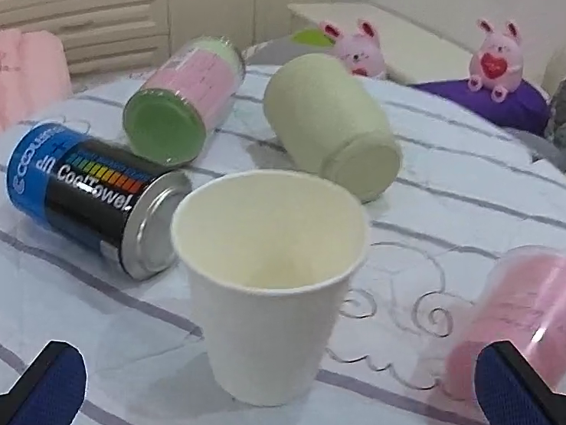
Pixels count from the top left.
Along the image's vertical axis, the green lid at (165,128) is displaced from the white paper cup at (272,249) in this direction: up.
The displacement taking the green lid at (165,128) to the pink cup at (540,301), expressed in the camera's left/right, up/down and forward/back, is 19.8 centimeters right, 10.0 centimeters down and 14.8 centimeters back.
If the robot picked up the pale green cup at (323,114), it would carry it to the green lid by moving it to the left in the frame.
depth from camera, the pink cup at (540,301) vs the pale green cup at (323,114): closer
